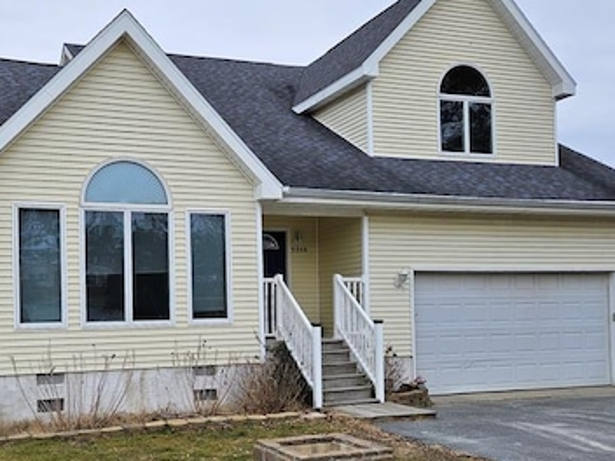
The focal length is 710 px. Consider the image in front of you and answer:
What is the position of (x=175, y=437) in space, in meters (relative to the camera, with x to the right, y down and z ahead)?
(-1.67, 2.63, 8.69)

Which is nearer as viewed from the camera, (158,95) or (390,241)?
(158,95)

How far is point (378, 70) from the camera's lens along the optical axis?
1395 centimetres

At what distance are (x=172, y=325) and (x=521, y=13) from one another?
31.9 ft

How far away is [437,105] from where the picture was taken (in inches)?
578

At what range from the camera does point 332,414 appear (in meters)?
10.2

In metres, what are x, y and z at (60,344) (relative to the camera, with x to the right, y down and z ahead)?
(-3.57, 1.64, 9.79)

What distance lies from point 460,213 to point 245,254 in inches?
173

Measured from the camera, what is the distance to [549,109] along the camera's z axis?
625 inches

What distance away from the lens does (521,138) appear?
15.5 metres

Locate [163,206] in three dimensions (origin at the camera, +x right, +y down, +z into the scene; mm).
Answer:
(-2211, -362, 10708)

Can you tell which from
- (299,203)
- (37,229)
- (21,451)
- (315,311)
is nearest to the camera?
(21,451)

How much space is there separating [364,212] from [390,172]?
4.13ft

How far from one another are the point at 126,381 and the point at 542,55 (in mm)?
10863

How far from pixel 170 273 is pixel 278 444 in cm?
472

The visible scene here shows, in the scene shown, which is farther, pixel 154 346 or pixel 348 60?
pixel 348 60

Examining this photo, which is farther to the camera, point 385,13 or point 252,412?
point 385,13

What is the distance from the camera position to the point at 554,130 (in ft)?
52.2

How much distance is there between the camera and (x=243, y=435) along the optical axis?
8.80m

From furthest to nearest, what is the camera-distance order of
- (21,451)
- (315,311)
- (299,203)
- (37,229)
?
(315,311), (299,203), (37,229), (21,451)

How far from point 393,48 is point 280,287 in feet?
18.1

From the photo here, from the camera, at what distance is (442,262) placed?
13338 mm

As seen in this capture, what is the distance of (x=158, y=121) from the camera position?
10862 mm
